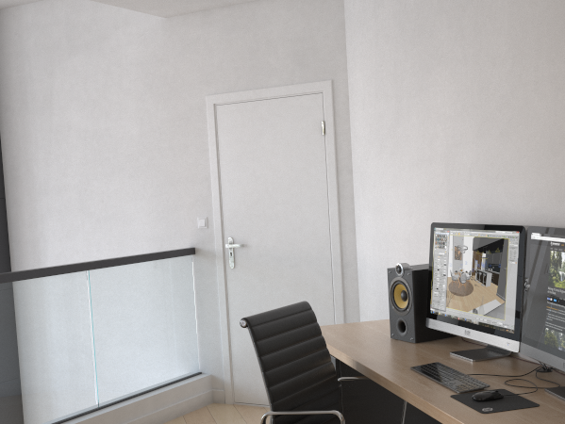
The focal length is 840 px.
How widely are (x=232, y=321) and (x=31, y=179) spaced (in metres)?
2.14

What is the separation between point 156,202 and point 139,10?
132 centimetres

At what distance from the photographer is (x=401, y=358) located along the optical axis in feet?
11.0

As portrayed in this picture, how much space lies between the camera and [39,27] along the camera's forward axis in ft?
21.6

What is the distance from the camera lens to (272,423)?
3.03 metres

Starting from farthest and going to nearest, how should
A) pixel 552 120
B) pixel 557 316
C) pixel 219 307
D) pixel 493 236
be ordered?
pixel 219 307 → pixel 493 236 → pixel 552 120 → pixel 557 316

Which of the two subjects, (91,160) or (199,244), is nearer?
(199,244)

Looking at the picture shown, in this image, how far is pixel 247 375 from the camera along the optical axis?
5706 millimetres

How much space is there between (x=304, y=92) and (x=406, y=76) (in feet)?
3.93

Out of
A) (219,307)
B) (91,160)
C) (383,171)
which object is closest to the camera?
(383,171)

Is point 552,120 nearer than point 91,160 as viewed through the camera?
Yes

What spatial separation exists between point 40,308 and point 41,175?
216 centimetres

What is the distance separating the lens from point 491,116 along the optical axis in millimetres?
3379

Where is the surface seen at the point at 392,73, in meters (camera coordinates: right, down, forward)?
(0.59, -0.73, 4.44)

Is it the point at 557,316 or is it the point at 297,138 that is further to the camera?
the point at 297,138

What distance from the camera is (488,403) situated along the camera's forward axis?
2.58m

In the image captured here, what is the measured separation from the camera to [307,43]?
17.5ft

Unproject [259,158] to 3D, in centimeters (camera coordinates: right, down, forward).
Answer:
(-15, -35, 557)

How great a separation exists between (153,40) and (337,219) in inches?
75.1

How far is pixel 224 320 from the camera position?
5.78 meters

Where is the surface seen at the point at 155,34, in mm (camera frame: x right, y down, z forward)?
(-888, -1242, 5980)

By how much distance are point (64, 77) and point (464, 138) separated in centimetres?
379

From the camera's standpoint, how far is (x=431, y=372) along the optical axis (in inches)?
119
